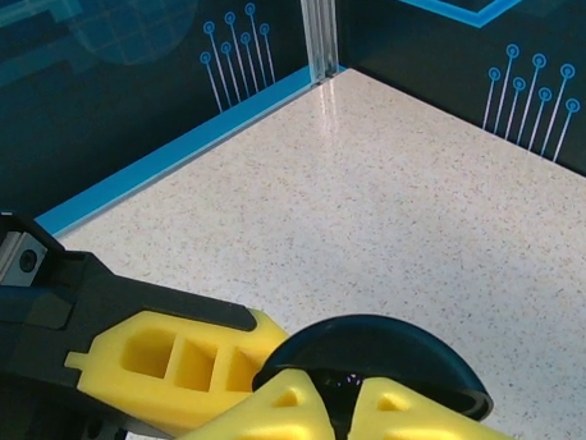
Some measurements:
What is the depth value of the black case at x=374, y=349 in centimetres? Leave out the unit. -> 9.3
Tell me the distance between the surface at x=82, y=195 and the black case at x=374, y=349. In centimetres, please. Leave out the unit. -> 70.4
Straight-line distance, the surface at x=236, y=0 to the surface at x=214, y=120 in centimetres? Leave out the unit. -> 18.2
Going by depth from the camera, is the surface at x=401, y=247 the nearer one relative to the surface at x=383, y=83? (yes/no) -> yes
